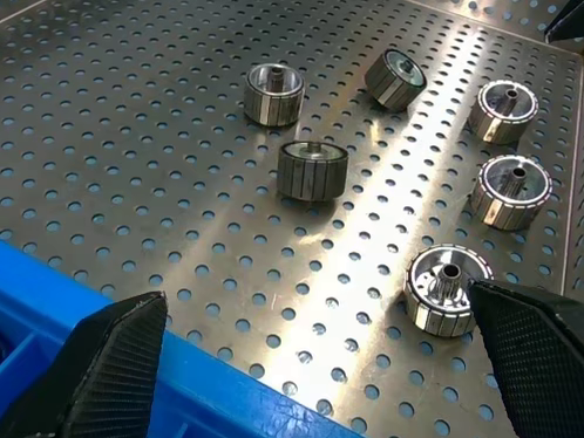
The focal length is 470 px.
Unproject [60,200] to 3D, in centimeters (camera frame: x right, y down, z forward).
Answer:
(-11.7, -0.9, 22.7)

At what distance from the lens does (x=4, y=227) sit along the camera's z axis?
0.696 feet

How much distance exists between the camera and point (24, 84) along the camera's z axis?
0.278 meters

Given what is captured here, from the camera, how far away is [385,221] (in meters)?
0.255

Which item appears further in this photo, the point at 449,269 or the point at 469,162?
the point at 469,162

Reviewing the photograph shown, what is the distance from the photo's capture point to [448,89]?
353 millimetres

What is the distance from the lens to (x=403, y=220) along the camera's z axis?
0.256 m

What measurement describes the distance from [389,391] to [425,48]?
0.968ft

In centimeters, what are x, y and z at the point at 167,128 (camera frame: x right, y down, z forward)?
(-7.5, -5.4, 27.5)

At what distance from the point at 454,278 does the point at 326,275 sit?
59 mm

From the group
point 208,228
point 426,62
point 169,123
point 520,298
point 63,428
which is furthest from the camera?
point 426,62

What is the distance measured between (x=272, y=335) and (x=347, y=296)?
0.138 ft

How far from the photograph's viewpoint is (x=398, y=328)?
0.211 metres

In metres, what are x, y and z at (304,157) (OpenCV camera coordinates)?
(0.006, -0.032, 0.244)

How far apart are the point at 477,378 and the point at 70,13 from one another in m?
0.352

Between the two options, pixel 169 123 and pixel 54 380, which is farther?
pixel 169 123

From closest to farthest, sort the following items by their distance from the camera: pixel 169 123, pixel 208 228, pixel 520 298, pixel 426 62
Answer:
pixel 520 298
pixel 208 228
pixel 169 123
pixel 426 62

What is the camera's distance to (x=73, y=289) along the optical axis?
0.398 ft

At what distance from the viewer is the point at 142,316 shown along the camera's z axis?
89 mm

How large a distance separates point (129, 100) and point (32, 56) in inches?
2.98

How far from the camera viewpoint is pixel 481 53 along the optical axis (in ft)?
1.292

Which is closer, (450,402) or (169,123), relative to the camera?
(450,402)

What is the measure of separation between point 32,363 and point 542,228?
0.863 feet
